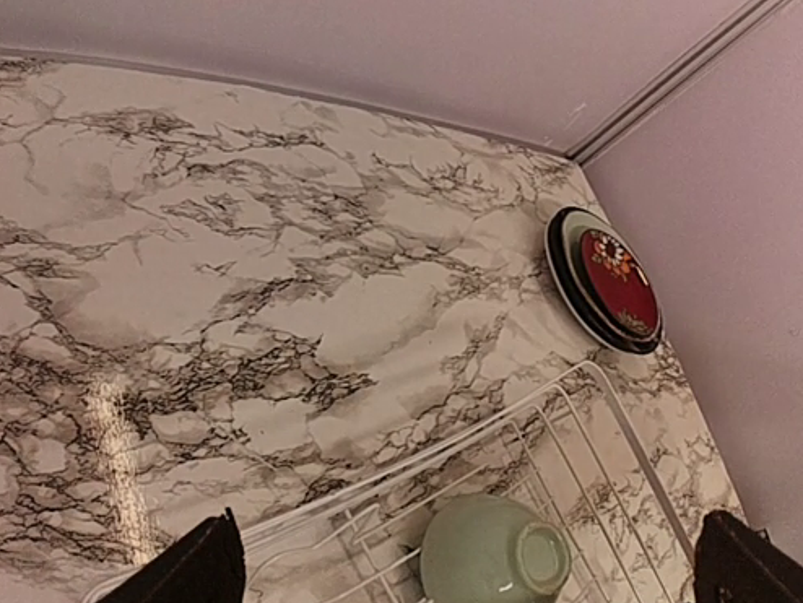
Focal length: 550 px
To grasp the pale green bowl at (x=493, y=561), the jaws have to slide right.
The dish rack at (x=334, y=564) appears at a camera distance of thirteen inches.
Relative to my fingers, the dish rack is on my left.
